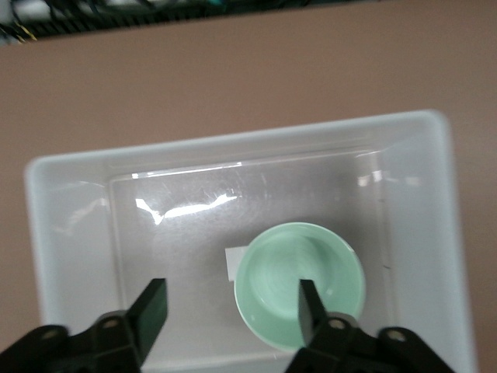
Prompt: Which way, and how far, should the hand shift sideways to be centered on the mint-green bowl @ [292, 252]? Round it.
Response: 5 cm to the right.

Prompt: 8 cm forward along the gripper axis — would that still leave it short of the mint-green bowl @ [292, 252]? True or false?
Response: True.

